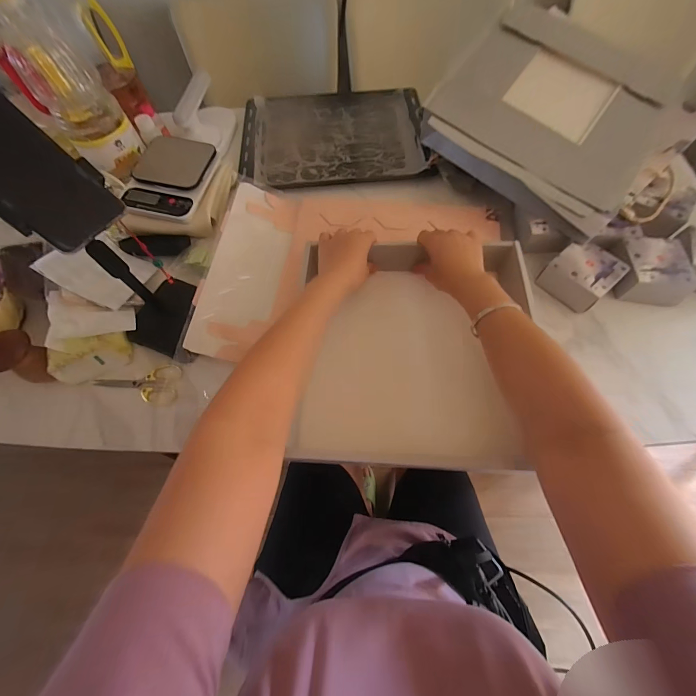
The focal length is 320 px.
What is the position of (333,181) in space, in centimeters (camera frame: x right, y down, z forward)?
(-2.9, -33.2, 63.7)

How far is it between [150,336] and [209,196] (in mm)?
268

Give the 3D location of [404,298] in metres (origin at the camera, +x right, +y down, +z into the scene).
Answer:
(0.091, -0.080, 0.511)

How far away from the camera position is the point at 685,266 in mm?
461

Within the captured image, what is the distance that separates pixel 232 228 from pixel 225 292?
0.116 m

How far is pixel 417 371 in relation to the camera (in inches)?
19.69

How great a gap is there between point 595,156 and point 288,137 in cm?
57.9

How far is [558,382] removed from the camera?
308 mm

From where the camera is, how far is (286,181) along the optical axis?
2.068 ft

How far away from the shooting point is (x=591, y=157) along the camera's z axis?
52.0 cm

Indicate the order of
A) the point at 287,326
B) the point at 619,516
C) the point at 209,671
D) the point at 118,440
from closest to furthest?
the point at 209,671
the point at 619,516
the point at 287,326
the point at 118,440

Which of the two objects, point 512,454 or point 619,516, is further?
point 512,454

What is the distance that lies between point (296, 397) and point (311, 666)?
22.6 cm

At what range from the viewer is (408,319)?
0.508 metres

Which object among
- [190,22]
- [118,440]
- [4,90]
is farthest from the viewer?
[190,22]

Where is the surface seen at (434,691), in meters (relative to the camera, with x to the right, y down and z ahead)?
(0.057, 0.225, 0.209)

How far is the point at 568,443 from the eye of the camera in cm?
28.6

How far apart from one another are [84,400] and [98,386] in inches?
1.02

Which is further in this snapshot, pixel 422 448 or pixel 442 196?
pixel 442 196

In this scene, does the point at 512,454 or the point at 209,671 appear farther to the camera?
the point at 512,454

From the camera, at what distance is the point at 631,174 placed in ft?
1.676

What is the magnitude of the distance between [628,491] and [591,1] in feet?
4.367

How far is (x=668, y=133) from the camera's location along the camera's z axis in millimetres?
526
